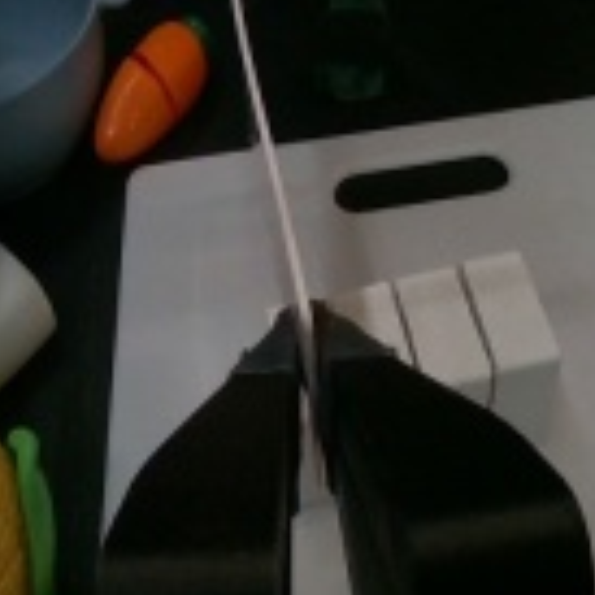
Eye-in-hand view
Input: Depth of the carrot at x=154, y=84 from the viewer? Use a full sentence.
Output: Along the camera's viewing axis, the carrot at x=154, y=84 is 39.6 cm out.
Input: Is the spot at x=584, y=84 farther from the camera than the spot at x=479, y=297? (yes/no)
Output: yes
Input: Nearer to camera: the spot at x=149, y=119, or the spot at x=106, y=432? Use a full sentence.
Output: In the depth comparison of the spot at x=149, y=119 and the spot at x=106, y=432, the closer one is the spot at x=106, y=432.
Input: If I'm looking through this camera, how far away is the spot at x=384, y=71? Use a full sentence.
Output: The distance from the camera to the spot at x=384, y=71 is 41.0 cm.
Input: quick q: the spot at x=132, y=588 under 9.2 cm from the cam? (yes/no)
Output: yes
